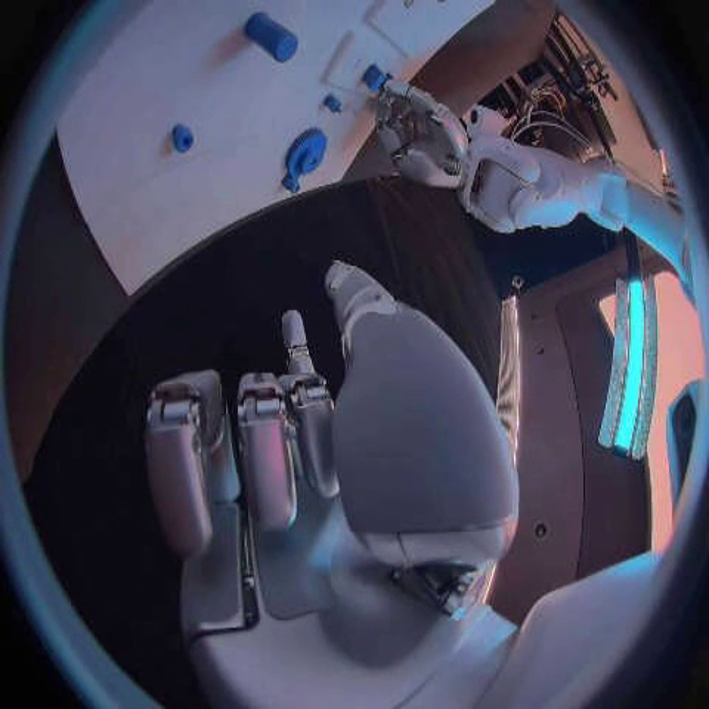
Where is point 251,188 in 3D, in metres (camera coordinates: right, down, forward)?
(-0.118, -0.162, 0.194)

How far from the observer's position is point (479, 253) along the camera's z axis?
206.5 cm

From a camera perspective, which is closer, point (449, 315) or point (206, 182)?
point (206, 182)

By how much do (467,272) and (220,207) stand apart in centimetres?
195.4

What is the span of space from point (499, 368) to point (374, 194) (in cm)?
170.0

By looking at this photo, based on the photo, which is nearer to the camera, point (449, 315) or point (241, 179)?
point (241, 179)

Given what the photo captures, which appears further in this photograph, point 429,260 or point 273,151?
point 429,260

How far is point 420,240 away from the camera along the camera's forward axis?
47.00 inches

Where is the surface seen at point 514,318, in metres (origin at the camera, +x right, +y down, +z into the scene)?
(1.967, -0.341, 1.865)

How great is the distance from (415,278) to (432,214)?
0.778 metres

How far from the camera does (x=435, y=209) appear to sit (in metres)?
1.517

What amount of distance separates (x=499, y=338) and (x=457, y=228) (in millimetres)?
1078

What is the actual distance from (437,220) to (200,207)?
1.801 meters

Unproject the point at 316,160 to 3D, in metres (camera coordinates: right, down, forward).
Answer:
(-0.042, -0.203, 0.212)

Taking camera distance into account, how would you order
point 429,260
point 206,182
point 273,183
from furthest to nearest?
point 429,260 > point 273,183 > point 206,182

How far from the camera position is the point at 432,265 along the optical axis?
120.9 cm

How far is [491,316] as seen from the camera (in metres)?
1.781

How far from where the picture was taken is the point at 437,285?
3.927ft

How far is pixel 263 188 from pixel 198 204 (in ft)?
0.304

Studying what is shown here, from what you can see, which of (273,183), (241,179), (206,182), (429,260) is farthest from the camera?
(429,260)

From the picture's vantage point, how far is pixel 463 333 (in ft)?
4.199

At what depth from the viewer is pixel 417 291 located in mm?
1033

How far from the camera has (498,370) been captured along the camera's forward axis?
1.633 meters
